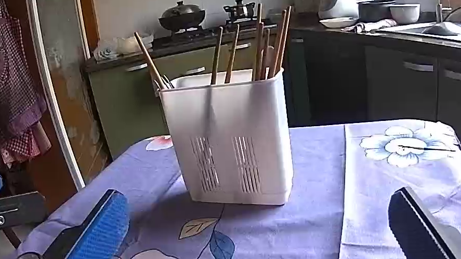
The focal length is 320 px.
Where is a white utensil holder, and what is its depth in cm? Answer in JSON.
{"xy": [230, 132], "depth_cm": 35.7}
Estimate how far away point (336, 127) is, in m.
0.573
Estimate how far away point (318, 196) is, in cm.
38.2
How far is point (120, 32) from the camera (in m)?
2.234
